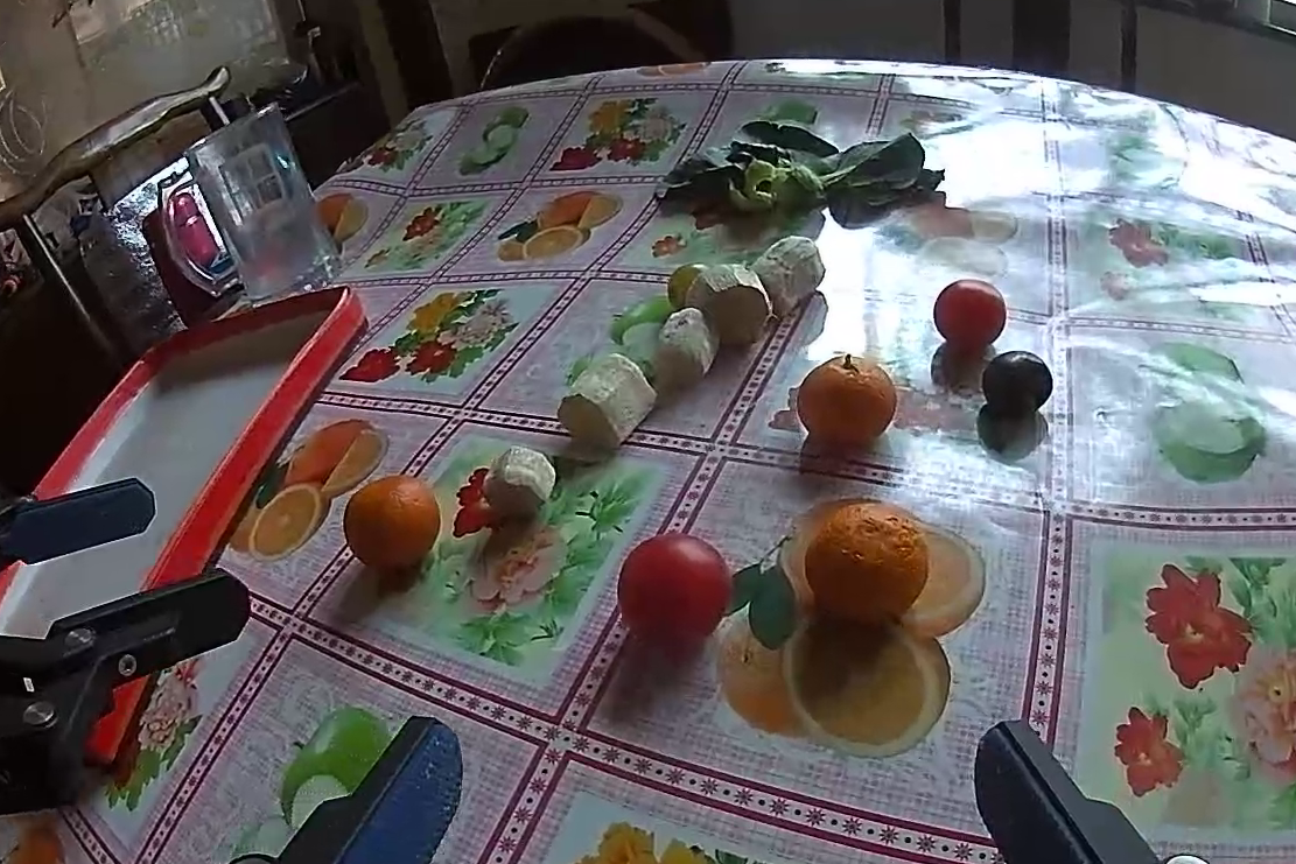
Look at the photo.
Scanning the photo from top to bottom, which of the pale banana chunk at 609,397 or the red tomato at 673,581 would you reach last?
the red tomato
If the image is revealed gradually from the bottom up, which of the pale banana chunk or the red tomato at 673,581 appears last?
the pale banana chunk
Dragging a cursor across the photo from the right edge to the left edge, which would it pass first, the pale banana chunk or the orange at 394,518?
the pale banana chunk
Seen from the camera, is the motion right or left when the hand shifts sideways from where the pale banana chunk is to where the orange at 394,518 is?
left
